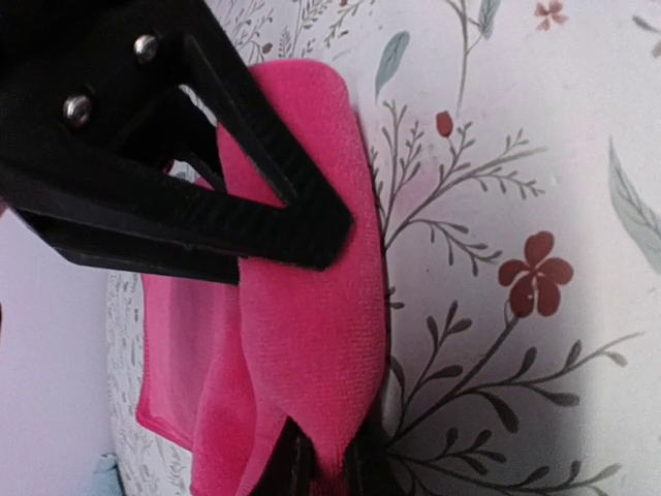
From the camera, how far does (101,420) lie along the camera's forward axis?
45.7cm

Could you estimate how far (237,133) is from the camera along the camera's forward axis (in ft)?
0.268

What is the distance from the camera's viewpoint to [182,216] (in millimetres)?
65

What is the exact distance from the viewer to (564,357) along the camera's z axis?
61 millimetres

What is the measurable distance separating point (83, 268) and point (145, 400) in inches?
14.98

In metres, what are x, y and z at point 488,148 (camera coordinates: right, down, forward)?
(0.041, -0.024, 0.081)

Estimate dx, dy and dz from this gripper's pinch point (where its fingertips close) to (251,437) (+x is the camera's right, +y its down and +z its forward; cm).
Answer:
(-2.6, 1.3, 1.1)

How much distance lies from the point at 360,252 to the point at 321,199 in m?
0.018

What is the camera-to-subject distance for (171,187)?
0.065m

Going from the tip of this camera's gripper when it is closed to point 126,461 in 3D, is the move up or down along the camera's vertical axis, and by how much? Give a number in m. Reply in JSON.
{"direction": "down", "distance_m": 0.251}

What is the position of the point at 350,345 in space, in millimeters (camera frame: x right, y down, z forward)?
(5, 24, 81)

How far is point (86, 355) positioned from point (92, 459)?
7.32 inches

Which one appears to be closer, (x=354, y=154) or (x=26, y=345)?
(x=354, y=154)

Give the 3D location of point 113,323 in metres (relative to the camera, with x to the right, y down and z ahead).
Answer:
(-0.301, 0.114, 0.424)

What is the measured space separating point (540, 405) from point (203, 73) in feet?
0.365

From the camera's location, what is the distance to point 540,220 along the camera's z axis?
0.228 ft

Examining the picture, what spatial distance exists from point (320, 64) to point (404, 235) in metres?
0.058

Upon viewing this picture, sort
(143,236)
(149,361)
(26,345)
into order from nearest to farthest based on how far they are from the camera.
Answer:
(143,236) < (149,361) < (26,345)

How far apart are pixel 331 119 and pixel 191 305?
0.123 meters

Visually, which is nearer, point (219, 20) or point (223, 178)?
point (223, 178)

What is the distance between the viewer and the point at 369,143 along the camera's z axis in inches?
4.39

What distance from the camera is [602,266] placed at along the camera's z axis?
0.058 m

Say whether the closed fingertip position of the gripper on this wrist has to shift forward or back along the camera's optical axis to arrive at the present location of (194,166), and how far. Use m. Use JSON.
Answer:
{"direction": "forward", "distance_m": 0.022}

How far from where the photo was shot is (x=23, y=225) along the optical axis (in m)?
0.416

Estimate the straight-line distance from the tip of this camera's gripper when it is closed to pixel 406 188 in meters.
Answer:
0.071

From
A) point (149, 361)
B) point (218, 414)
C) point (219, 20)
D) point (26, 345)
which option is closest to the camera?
point (218, 414)

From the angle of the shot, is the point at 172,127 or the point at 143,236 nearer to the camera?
the point at 143,236
